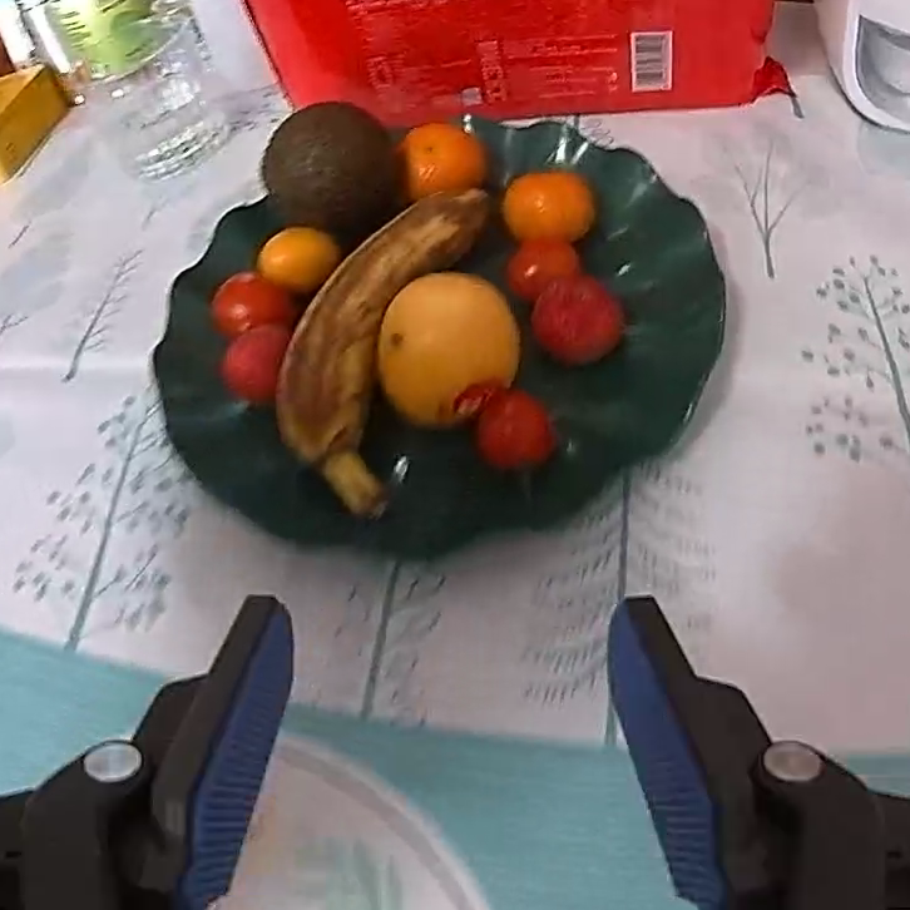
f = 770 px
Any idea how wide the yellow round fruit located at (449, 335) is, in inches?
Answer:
2.1 inches.
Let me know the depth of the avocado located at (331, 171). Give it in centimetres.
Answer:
32.6 centimetres.
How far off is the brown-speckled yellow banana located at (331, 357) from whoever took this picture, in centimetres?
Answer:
28.2 centimetres.
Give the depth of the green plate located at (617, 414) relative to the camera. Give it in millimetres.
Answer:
274 millimetres.
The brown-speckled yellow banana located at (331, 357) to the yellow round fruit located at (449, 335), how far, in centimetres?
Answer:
4.9 centimetres.
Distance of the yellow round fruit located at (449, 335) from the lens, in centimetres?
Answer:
26.1 centimetres.
